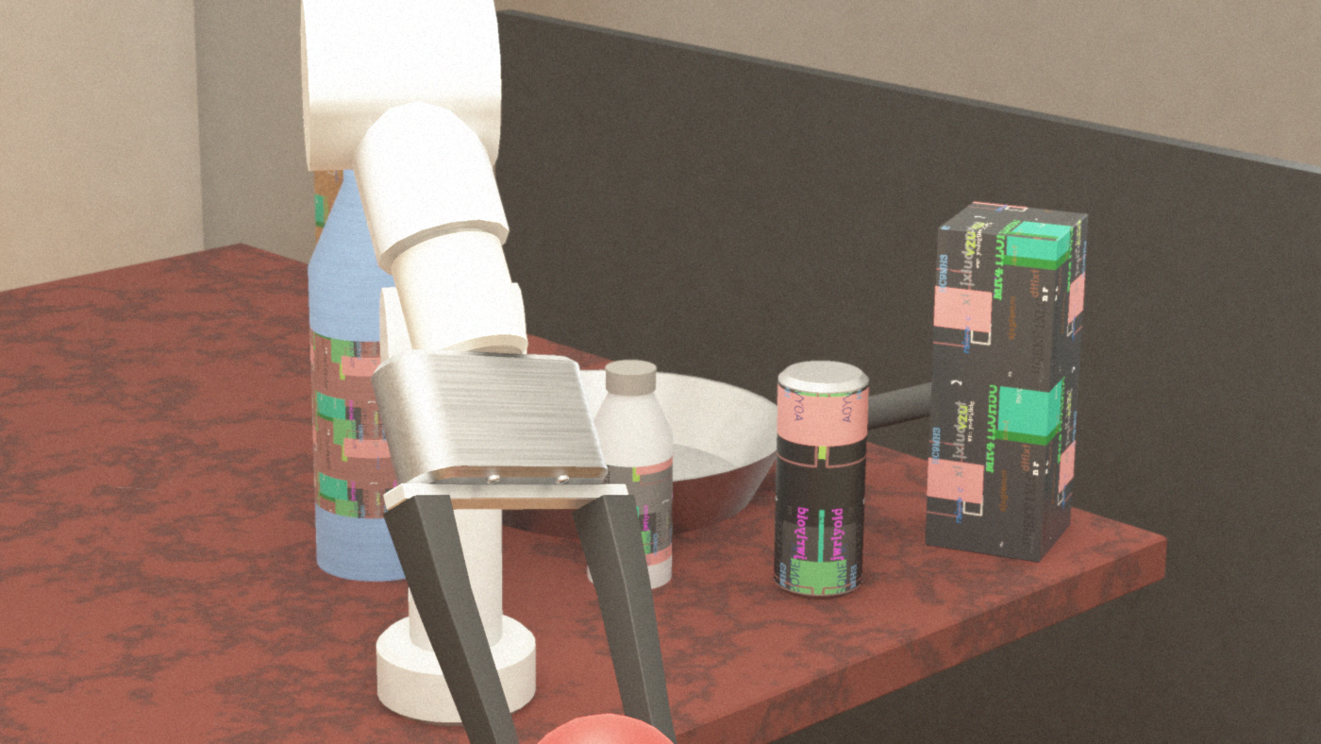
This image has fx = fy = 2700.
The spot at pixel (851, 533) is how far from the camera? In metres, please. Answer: 1.59 m
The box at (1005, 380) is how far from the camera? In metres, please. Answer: 1.64 m
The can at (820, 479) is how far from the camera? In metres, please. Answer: 1.58 m
